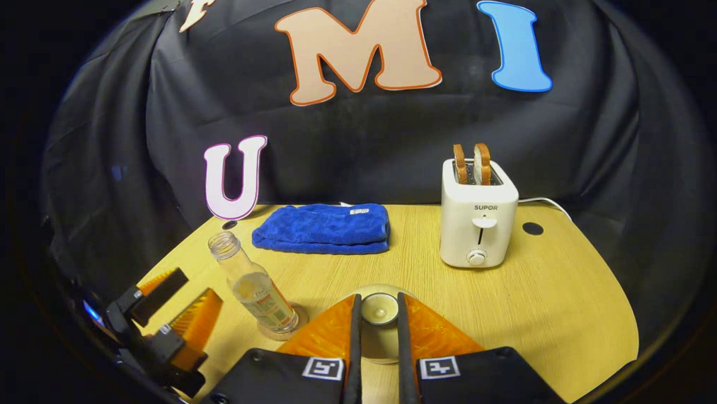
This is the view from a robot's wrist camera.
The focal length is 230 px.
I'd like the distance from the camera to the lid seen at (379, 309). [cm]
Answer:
13.0 centimetres from the camera.
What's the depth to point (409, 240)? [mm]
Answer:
The camera is 495 millimetres from point (409, 240).
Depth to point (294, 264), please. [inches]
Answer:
That's 18.5 inches.
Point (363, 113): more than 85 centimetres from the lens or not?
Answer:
no
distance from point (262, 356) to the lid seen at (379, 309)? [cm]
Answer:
They're about 8.4 centimetres apart.
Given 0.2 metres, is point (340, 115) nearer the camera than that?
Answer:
no
